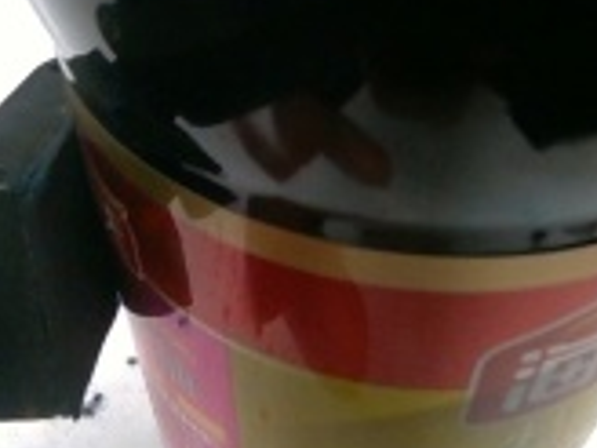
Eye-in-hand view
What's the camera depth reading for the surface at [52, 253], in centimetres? 8.3
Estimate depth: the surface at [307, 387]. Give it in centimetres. 7.9
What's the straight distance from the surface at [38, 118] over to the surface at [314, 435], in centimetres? 4.6
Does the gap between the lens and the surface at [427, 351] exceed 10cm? No
